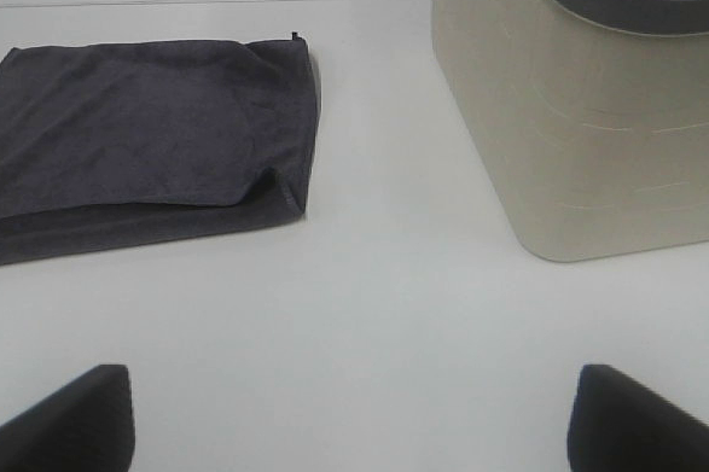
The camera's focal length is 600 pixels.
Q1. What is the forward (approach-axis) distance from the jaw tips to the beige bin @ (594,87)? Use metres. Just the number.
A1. 0.215

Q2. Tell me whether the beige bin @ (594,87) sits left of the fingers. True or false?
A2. False

